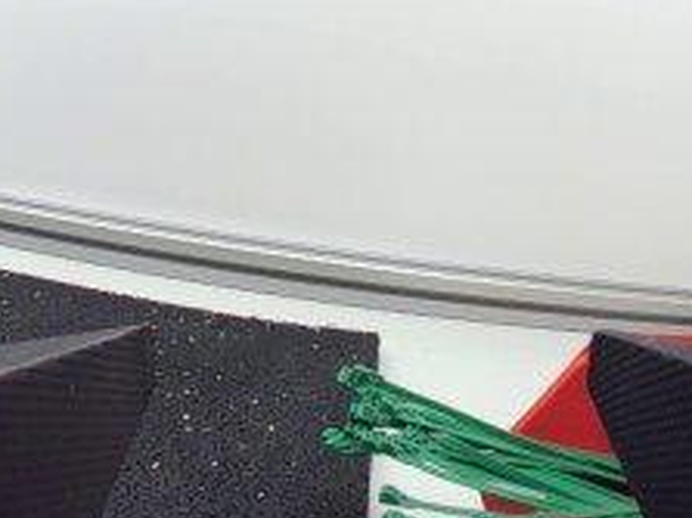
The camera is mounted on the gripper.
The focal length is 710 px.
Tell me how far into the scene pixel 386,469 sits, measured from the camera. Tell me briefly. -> Roughly 38.6 centimeters from the viewpoint.
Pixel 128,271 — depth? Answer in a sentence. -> It's about 62.3 centimeters away.
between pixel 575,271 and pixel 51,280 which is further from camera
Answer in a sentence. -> It's pixel 575,271.
